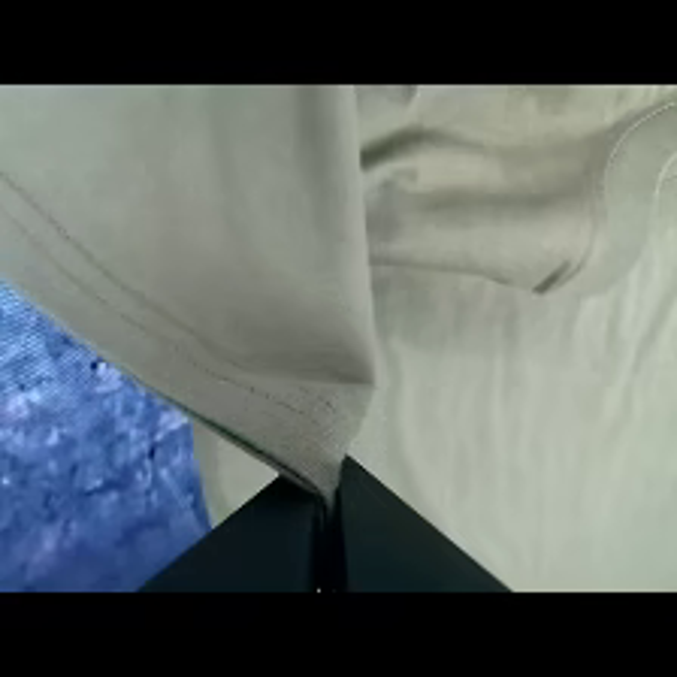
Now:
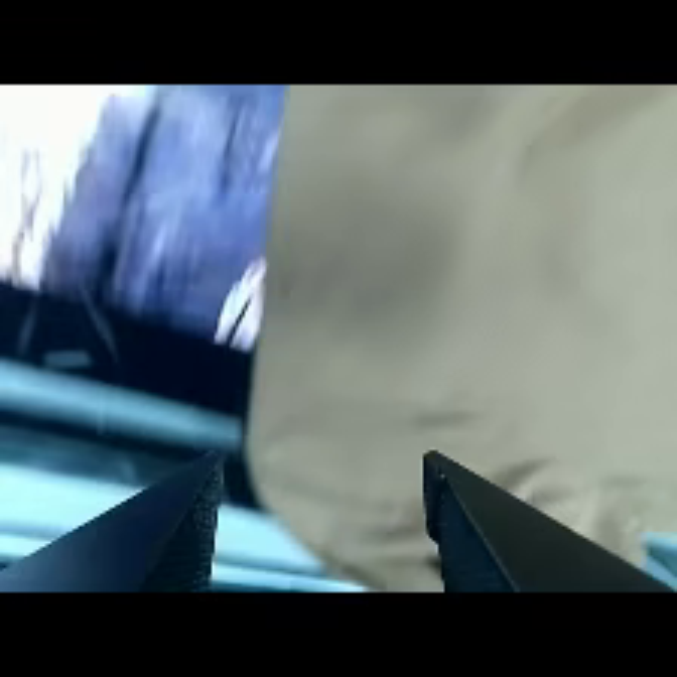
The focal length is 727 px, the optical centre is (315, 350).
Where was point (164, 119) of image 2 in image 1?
out of view
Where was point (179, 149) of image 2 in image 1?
out of view
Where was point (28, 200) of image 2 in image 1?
out of view
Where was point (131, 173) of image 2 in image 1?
out of view
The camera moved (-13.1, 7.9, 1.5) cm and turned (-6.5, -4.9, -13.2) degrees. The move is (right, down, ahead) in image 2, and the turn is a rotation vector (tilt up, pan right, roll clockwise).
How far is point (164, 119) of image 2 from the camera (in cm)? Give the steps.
Same point in image 1: out of view, so can't triangulate
Depth ≈ 22.9 cm
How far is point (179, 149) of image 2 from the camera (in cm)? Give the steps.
Same point in image 1: out of view, so can't triangulate
Depth ≈ 23.4 cm
